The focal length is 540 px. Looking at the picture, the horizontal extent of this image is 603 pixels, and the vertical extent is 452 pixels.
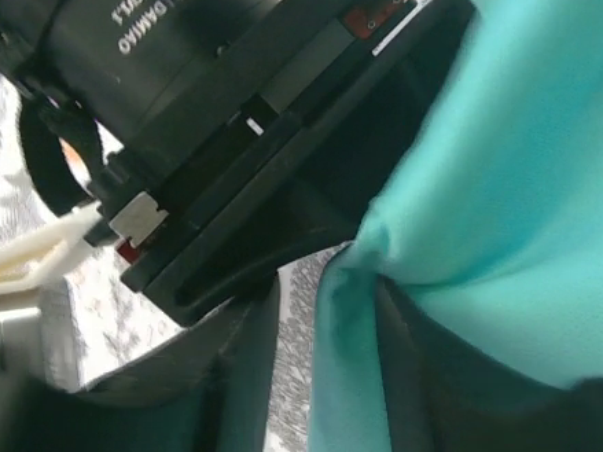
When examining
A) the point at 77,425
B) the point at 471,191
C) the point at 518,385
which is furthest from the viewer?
the point at 471,191

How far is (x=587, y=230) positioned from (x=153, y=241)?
0.123m

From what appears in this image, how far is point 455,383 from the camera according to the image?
0.072m

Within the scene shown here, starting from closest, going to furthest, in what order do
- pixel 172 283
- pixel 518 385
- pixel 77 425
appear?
pixel 77 425 < pixel 518 385 < pixel 172 283

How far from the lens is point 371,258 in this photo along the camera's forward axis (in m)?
0.142

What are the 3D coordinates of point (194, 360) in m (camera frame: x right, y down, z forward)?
(-0.017, 0.021, 0.086)

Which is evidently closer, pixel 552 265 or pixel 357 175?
pixel 357 175

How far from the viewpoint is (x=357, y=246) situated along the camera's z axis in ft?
0.448

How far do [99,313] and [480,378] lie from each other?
30.1 cm

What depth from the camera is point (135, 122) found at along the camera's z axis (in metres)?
0.126

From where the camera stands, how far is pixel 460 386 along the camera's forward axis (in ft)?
0.234

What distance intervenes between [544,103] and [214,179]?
94 millimetres

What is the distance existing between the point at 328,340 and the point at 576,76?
0.345ft

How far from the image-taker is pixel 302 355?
0.238 m

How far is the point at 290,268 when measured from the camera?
0.248 metres

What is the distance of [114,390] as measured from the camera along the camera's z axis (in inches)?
2.73

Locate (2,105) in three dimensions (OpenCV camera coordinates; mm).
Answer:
(-246, -99, 450)

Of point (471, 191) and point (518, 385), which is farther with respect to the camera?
point (471, 191)

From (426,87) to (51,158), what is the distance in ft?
0.353

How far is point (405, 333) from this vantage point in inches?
3.91

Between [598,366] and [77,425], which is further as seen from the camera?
[598,366]

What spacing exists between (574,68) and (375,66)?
0.216 ft

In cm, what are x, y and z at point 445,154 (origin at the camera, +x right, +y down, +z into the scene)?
(3.7, -1.8, 13.5)
